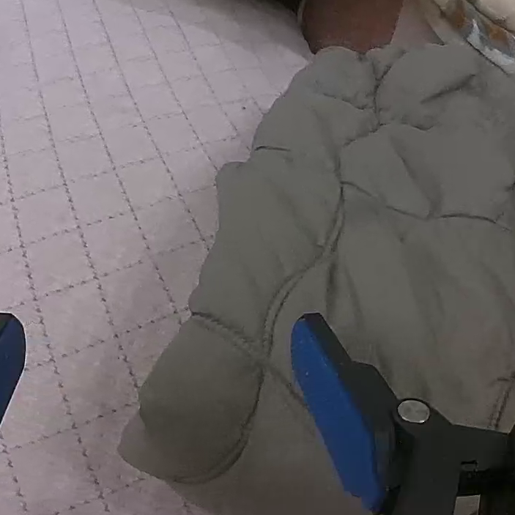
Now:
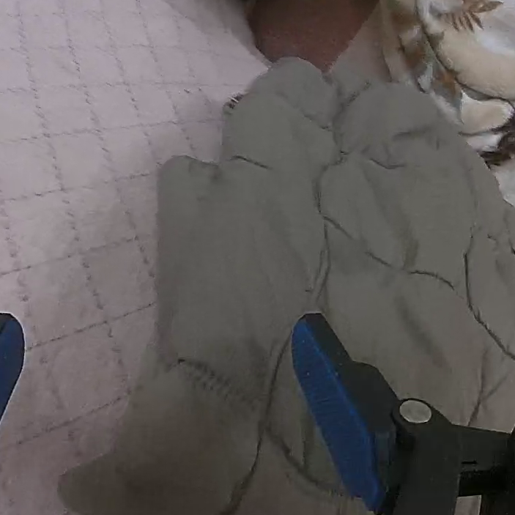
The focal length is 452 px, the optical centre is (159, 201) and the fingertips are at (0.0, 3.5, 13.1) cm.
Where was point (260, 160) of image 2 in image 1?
[280, 146]
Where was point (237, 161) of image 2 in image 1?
[259, 151]
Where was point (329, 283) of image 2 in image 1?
[347, 241]
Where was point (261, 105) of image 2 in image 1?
[290, 98]
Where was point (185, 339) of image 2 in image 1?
[198, 299]
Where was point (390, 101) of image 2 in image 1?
[421, 63]
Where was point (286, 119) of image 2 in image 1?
[310, 105]
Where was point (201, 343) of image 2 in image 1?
[208, 298]
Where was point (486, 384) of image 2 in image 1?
out of view
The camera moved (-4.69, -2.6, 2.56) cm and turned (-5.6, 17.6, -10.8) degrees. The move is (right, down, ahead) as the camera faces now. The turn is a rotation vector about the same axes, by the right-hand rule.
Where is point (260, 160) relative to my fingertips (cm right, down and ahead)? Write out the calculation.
Match in image 1: (280, 146)
Lens distortion: small
With the camera's turn undone = (280, 146) rotated by (5.6, -17.6, 10.8) degrees = (152, 114)
Shift in x = 152 − 260 = -108 px
Pixels from centre = 152 − 159 = -7 px
Depth = (focal length × move right − pixels from centre × move ahead) / shift = (452 × (-4.69) − (-7) × 2.56) / (-108) = (-2119.88 − (-17.92)) / (-108) = -2101.96 / (-108) = 19.5 cm
Right of the camera = (x − centre x) × depth / focal length = (260 − 159) × 19.5 / 452 = 4.4 cm
Down from the camera = (y − centre y) × depth / focal length = (160 − 201) × 19.5 / 452 = -1.8 cm
Offset = (right, down, depth) − fingertips = (4.4, -1.8, 19.5) − (0.0, 3.5, 13.1) = (4.4, -5.3, 6.4) cm
Would closing now pinch that exact spot? no
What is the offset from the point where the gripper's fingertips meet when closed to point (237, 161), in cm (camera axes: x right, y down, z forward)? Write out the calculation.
Match in image 1: (259, 151)
Lens distortion: small
With the camera's turn undone = (259, 151) rotated by (5.6, -17.6, 10.8) degrees = (131, 114)
Shift in x = 131 − 237 = -106 px
Pixels from centre = 131 − 159 = -28 px
Depth = (focal length × move right − pixels from centre × move ahead) / shift = (452 × (-4.69) − (-28) × 2.56) / (-106) = (-2119.88 − (-71.68)) / (-106) = -2048.2 / (-106) = 19.3 cm
Right of the camera = (x − centre x) × depth / focal length = (237 − 159) × 19.3 / 452 = 3.3 cm
Down from the camera = (y − centre y) × depth / focal length = (161 − 201) × 19.3 / 452 = -1.7 cm
Offset = (right, down, depth) − fingertips = (3.3, -1.7, 19.3) − (0.0, 3.5, 13.1) = (3.3, -5.2, 6.2) cm
Would closing now pinch that exact spot? no
